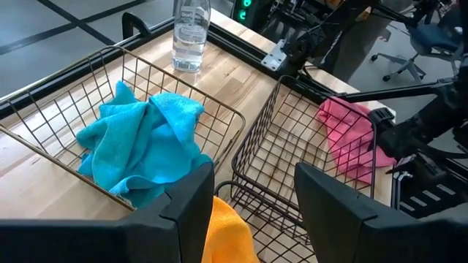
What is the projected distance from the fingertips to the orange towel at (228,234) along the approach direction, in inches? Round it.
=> 4 in
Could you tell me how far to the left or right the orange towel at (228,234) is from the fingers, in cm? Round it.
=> left 2 cm
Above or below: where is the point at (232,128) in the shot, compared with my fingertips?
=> above
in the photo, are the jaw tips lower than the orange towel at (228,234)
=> no
